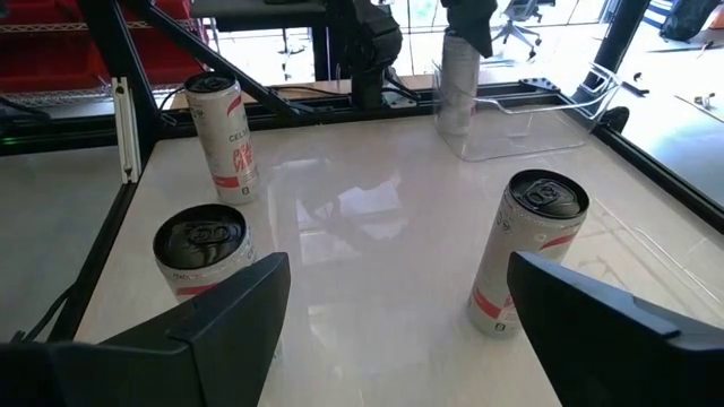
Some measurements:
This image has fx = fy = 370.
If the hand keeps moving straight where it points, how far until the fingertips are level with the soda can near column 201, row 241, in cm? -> About 10.4 centimetres.
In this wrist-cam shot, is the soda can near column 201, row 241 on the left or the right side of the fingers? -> Left.
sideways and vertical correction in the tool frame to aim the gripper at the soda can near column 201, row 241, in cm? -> 11.3 centimetres to the left, then 4.4 centimetres down.
